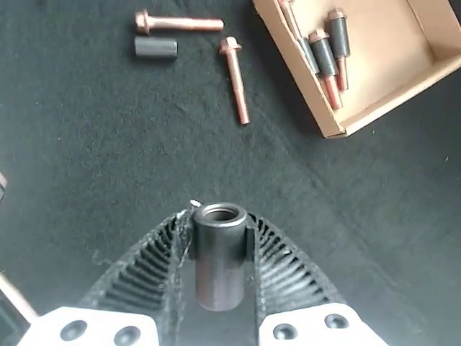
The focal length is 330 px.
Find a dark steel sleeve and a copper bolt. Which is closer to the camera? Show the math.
Dark steel sleeve: at (220, 223), depth ≈ 11.8 cm
Copper bolt: at (146, 21), depth ≈ 28.2 cm
Comparison: 11.8 < 28.2
Closer: dark steel sleeve
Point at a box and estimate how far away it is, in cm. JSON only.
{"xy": [405, 41], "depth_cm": 34.1}
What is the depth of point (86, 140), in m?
0.288
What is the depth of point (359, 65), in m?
0.333
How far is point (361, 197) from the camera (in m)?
0.337
